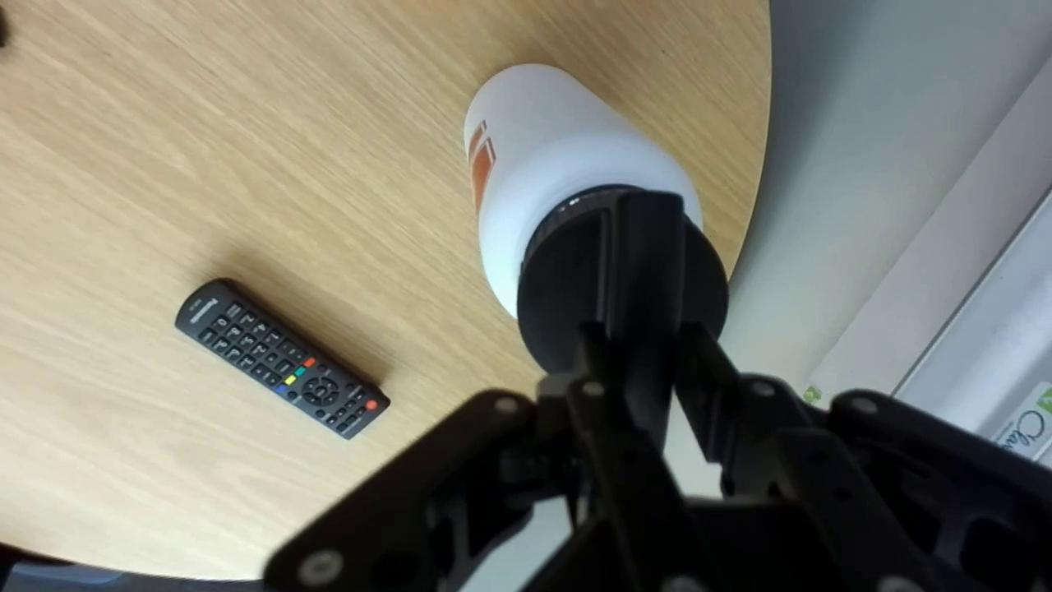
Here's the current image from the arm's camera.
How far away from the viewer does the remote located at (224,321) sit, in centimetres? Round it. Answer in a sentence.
From the lens, the remote located at (224,321) is about 41 cm away.
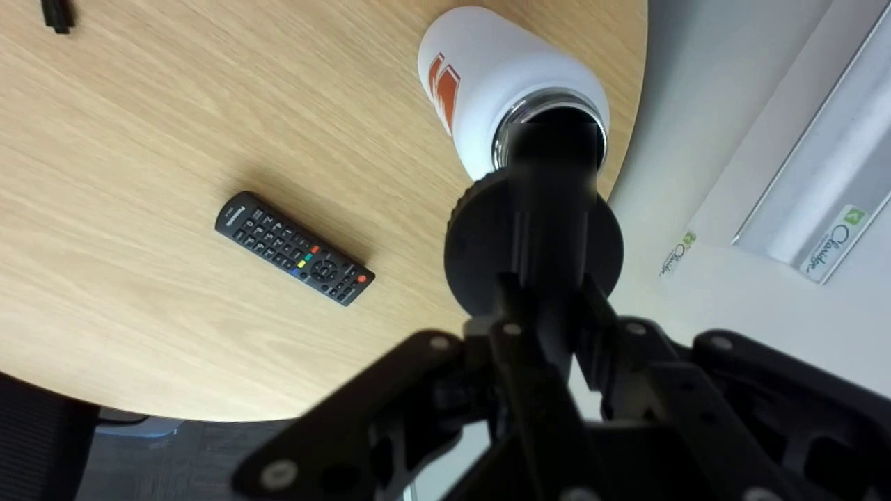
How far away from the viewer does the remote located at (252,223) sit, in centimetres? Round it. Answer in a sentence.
From the lens, the remote located at (252,223) is about 47 cm away.
